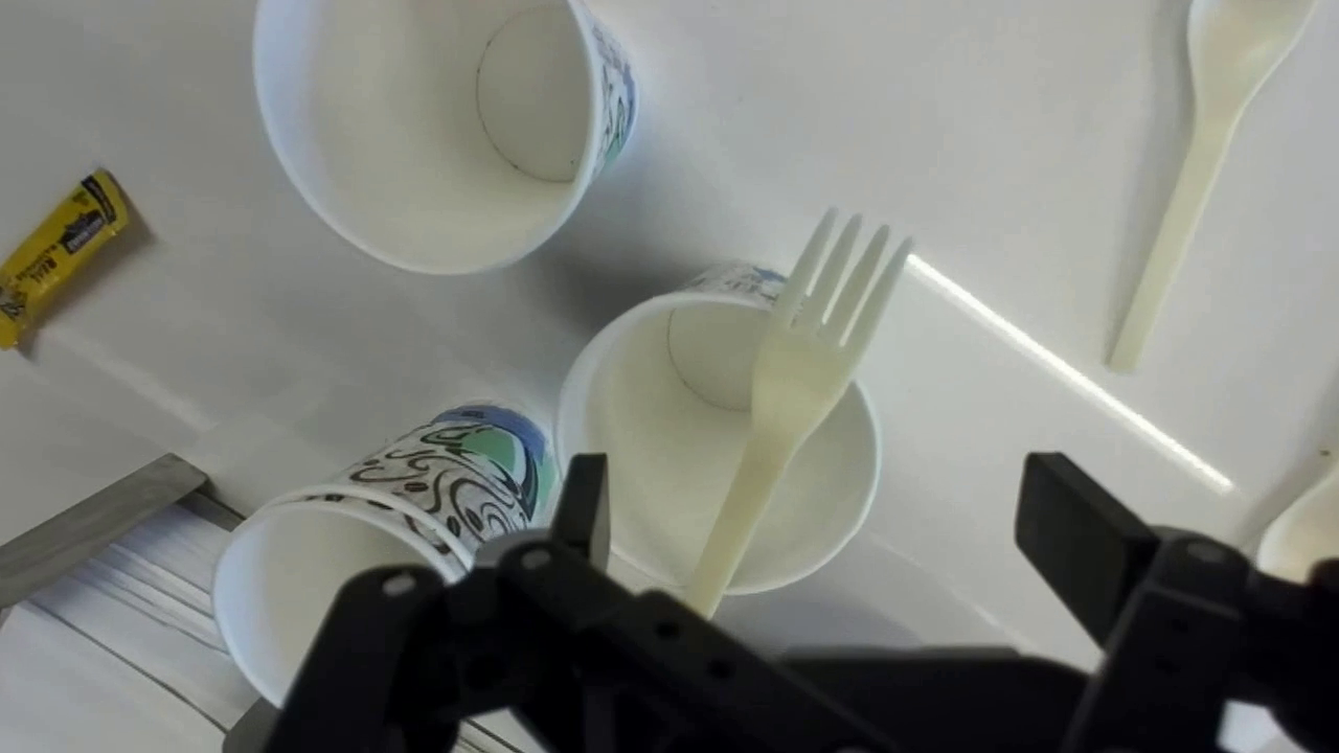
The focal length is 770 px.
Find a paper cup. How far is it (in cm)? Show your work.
Position in the image: (453, 489)
Edge pixels: (223, 637), (538, 427)
Size in the image = sqrt((538 - 223)^2 + (637 - 427)^2) = 379 px
True size: about 13.3 cm
Distance = focal length * true size / size in the image = 770 * 13.3 / 379 = 27.0 cm
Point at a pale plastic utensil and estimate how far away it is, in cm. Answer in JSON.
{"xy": [1243, 32], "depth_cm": 24.9}
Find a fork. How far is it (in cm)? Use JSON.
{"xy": [824, 317], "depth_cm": 18.4}
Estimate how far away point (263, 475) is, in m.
0.37
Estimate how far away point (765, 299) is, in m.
0.20
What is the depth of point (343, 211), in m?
0.20
